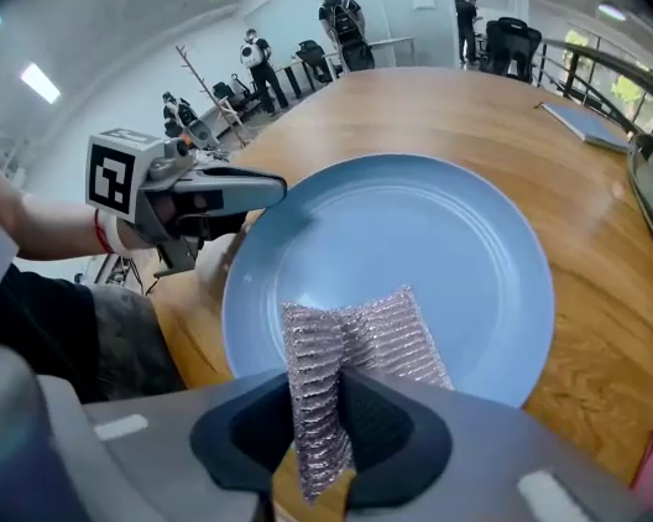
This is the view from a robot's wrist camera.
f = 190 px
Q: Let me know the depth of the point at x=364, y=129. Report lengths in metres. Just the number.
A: 0.284
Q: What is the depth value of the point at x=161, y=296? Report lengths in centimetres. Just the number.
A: 25.9
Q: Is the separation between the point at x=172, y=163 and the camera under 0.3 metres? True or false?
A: True.
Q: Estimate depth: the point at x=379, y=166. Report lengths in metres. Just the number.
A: 0.181
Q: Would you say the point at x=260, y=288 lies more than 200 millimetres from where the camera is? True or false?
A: False.
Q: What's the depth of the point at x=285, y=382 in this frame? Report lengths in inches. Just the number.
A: 3.0
